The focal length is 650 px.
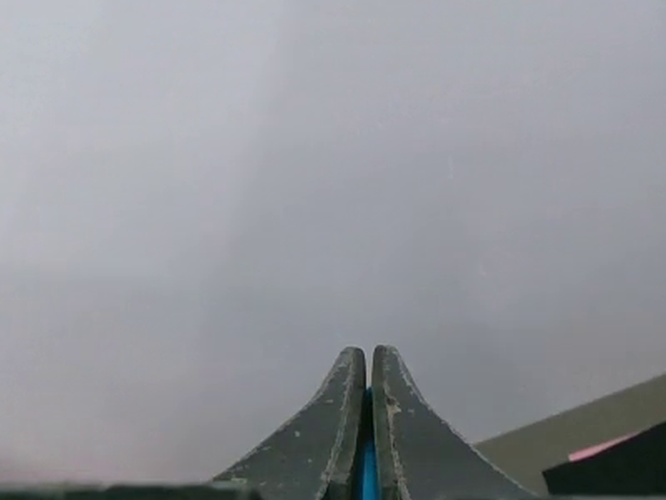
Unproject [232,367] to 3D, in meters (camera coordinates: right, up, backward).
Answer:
(-0.118, -0.140, -0.786)

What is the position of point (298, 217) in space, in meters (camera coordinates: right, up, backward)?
(-0.033, 0.033, -0.667)

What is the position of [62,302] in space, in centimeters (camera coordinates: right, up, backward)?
(-29.3, -5.8, -73.2)

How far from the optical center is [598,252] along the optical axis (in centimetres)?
68.4

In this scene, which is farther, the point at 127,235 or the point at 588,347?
the point at 588,347

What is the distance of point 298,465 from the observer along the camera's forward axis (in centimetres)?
8.0

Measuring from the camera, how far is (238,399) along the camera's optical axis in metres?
0.817

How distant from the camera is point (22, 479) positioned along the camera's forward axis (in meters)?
0.907

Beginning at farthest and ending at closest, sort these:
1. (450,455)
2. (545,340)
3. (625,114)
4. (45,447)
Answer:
1. (45,447)
2. (545,340)
3. (625,114)
4. (450,455)

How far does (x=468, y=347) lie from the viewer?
765 mm

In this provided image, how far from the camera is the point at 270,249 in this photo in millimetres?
690

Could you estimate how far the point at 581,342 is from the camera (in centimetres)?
75.8

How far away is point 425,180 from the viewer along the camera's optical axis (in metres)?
0.640

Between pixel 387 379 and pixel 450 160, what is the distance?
534 millimetres

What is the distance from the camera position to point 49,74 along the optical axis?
1.923 feet

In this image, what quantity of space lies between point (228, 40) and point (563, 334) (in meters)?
0.491

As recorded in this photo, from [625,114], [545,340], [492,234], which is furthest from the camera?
[545,340]

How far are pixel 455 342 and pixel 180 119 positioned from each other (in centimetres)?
39.3

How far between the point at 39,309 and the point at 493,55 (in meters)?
0.546

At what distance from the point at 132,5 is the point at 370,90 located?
210 millimetres

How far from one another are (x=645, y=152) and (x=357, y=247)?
0.994 feet

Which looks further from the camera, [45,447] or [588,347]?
[45,447]

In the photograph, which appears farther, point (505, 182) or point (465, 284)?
point (465, 284)
